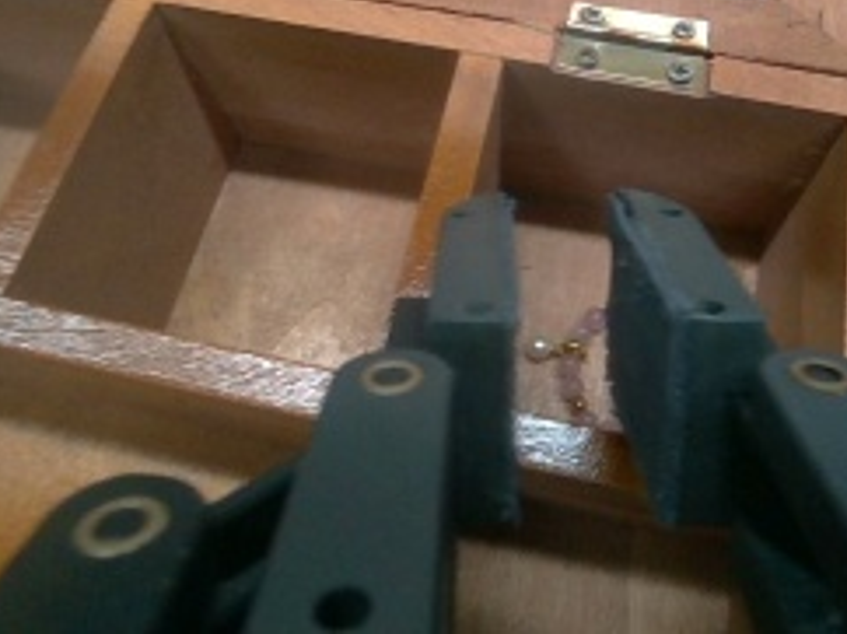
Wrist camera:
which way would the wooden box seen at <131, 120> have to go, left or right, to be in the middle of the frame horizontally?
Right.
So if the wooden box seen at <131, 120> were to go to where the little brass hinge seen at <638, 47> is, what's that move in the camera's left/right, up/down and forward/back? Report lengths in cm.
8.9 cm to the right / 1.2 cm up / 0.4 cm back.
